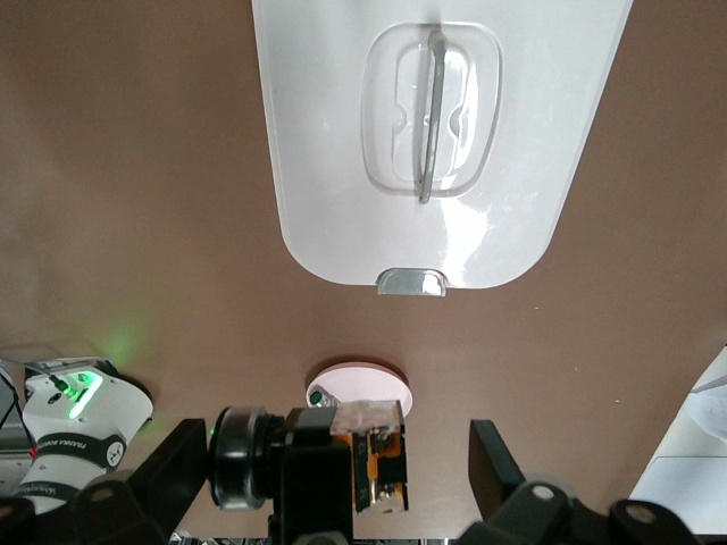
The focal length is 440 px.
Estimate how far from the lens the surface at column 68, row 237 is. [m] 0.580 m
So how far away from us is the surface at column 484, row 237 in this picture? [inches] 15.1 in
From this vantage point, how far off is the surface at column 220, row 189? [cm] 52.7 cm
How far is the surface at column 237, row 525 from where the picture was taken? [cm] 114.1 cm
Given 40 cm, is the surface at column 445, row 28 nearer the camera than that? Yep
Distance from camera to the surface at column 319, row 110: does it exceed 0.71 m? Nope
